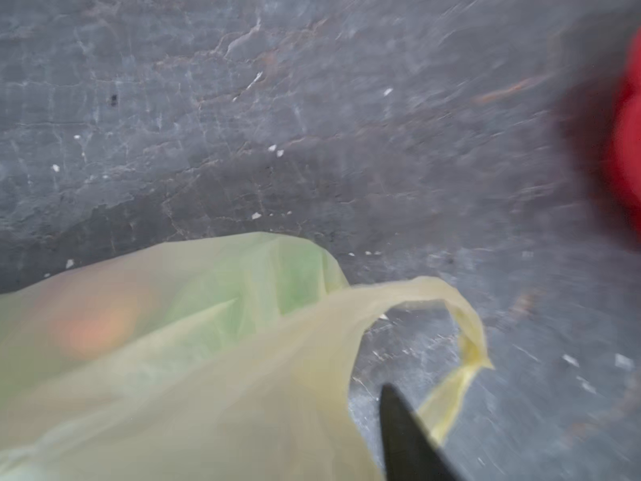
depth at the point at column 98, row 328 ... 183mm
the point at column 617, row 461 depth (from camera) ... 210mm
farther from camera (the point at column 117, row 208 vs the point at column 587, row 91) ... the point at column 587, row 91
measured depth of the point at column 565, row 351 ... 217mm
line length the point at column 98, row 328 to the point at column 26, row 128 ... 158mm
